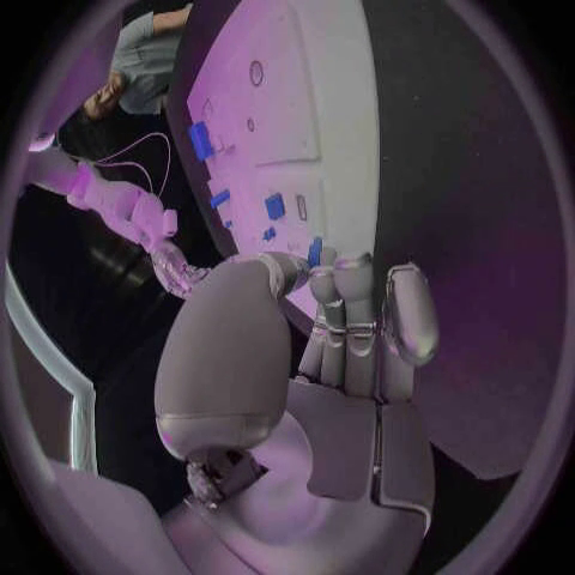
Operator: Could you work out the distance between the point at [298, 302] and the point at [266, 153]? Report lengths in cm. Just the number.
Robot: 22.6
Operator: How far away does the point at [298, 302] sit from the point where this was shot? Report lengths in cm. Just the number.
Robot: 32.7
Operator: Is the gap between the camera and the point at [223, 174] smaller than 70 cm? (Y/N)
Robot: Y
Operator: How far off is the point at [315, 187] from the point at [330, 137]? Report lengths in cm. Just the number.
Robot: 4.1
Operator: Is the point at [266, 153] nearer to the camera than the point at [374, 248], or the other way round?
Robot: point at [374, 248]
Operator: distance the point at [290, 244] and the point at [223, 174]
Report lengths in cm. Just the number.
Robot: 18.7
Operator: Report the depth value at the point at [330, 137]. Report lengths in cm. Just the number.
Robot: 10.7
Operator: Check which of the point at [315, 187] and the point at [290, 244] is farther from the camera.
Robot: point at [290, 244]
